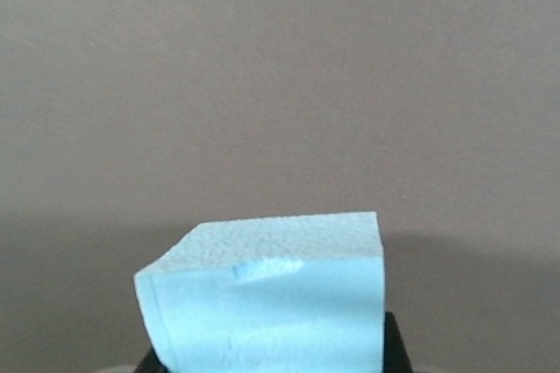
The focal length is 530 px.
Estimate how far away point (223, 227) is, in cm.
16.5
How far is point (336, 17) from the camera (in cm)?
23.3
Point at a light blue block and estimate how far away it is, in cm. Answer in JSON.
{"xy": [263, 308], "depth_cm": 12.2}
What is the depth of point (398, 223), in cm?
23.7
